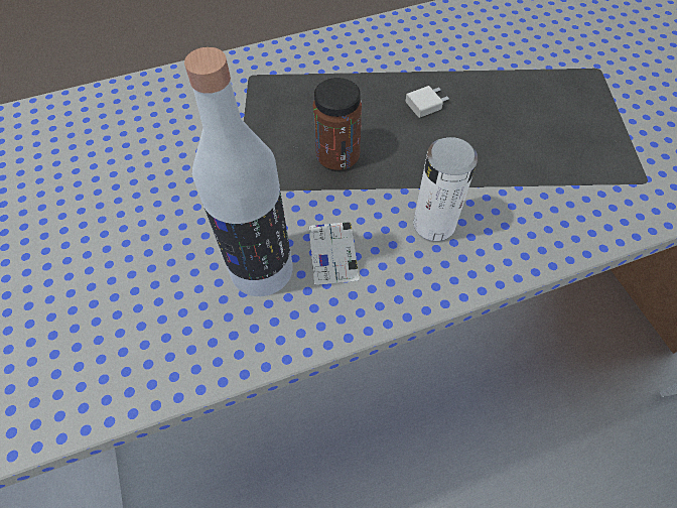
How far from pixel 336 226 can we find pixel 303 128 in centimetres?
17.9

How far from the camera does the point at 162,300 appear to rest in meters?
0.607

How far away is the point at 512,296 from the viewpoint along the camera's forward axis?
0.608 metres

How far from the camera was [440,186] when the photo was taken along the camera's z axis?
21.89 inches

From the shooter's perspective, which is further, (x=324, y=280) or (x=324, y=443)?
(x=324, y=443)

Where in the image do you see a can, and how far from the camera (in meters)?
[443,187], 0.555 meters

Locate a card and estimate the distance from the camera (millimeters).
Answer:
(333, 253), 638 millimeters

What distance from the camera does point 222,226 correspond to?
19.31 inches

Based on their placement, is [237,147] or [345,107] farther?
[345,107]

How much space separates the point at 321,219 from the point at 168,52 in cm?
198.1

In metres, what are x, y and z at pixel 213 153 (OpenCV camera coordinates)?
(-0.104, -0.083, 0.427)

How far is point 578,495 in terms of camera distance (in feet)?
4.429

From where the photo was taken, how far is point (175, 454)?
55.53 inches

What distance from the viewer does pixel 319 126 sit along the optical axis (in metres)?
0.646

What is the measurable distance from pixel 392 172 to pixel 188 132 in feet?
0.988

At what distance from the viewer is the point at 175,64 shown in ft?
2.718

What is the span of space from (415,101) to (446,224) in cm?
23.5

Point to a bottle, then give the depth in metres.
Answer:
(238, 182), 0.442 metres

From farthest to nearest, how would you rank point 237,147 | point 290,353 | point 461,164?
point 290,353, point 461,164, point 237,147

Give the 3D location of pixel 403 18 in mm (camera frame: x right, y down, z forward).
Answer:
(111, -402, 885)

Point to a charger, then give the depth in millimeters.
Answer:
[425, 101], 754 millimeters
